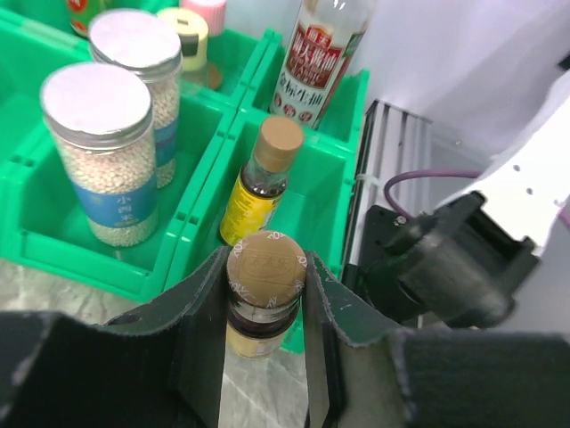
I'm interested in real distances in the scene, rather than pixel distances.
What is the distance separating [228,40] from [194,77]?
13.5 centimetres

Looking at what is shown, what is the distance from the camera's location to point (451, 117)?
504mm

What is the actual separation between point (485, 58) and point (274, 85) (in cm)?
26.5

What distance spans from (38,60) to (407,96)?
1.443 feet

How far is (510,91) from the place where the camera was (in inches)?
17.83

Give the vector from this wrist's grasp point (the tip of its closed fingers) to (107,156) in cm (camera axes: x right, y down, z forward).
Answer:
(-9.6, -5.2, 5.2)

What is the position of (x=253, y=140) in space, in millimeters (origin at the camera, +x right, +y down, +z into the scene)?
(-29, -72, 333)

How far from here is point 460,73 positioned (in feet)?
1.479

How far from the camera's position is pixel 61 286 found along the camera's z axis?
0.282 m

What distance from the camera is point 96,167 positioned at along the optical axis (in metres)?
0.209

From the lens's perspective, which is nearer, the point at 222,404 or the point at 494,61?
the point at 222,404

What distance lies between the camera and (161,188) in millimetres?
345

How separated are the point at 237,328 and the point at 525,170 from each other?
9.38 inches

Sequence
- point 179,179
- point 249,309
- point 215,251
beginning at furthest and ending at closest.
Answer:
point 179,179 → point 215,251 → point 249,309

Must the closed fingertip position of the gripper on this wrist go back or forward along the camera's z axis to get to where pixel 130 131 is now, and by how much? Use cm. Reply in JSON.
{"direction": "forward", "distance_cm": 4.7}

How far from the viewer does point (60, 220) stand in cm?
29.2

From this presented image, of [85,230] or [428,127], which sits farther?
[428,127]

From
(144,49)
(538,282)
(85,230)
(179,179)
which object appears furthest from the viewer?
(538,282)

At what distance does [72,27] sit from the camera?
0.395 metres

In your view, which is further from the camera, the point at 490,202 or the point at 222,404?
the point at 222,404

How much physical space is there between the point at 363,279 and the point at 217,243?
0.483ft

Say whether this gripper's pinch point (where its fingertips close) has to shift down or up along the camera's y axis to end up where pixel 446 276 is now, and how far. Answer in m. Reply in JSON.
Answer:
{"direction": "down", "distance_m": 0.022}

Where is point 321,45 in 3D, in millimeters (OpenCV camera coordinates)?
(33, -150, 306)

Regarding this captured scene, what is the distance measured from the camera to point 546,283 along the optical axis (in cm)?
42.4

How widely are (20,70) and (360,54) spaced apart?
0.385m

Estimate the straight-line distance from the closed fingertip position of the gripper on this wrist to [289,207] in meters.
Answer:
0.231

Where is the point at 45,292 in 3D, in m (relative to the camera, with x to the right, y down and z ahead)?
(-0.191, 0.062, 0.277)
